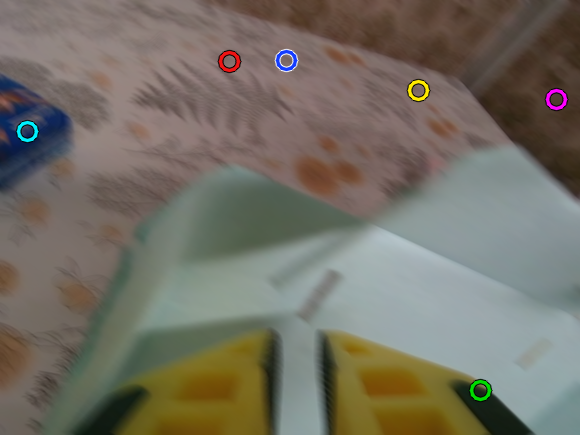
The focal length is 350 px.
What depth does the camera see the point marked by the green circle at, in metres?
0.060 meters
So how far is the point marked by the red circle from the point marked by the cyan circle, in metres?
0.232 meters
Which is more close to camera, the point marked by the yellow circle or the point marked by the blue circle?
the point marked by the blue circle
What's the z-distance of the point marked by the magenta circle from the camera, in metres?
0.626 meters
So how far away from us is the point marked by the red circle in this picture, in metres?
0.375 meters
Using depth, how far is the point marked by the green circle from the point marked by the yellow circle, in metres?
0.587 meters
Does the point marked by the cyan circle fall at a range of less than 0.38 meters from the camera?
yes
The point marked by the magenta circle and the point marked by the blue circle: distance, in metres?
0.518 meters
